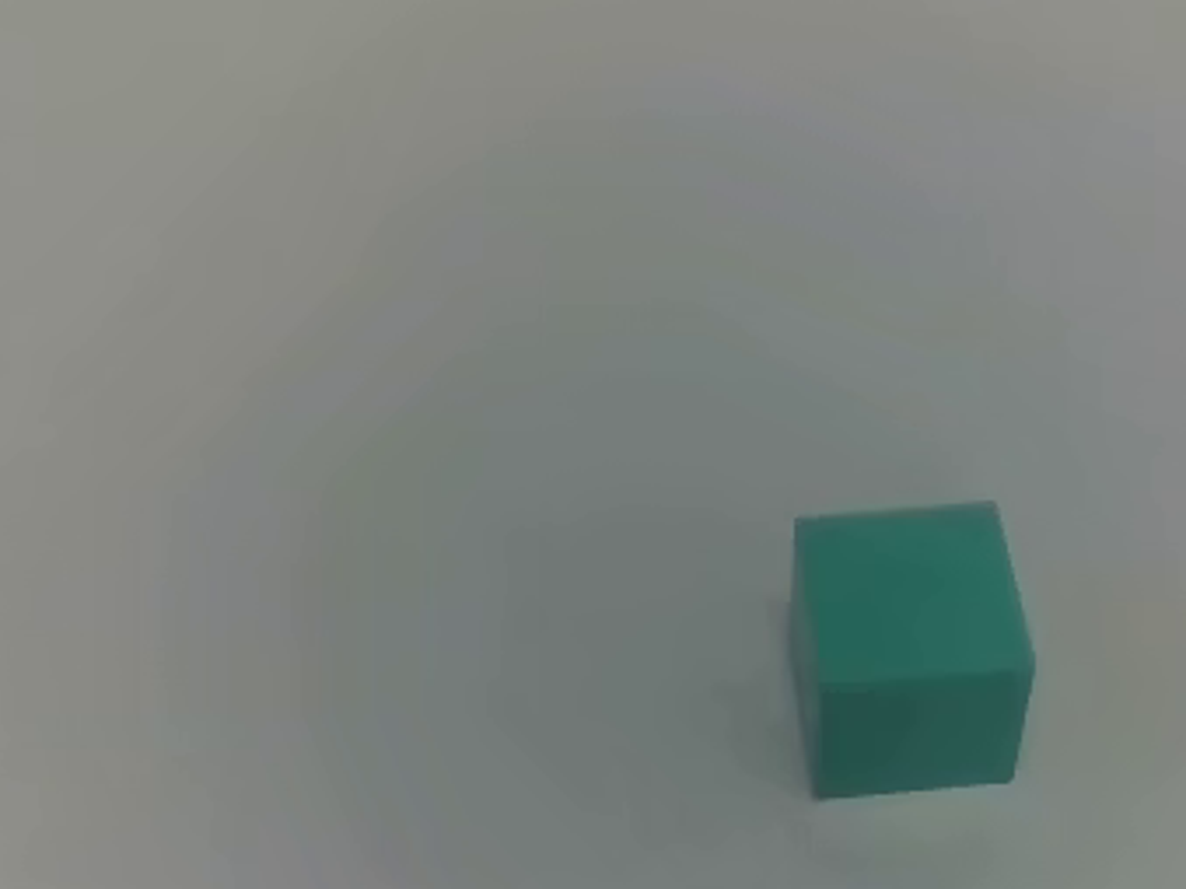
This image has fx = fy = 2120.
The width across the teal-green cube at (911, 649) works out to 4.5cm.
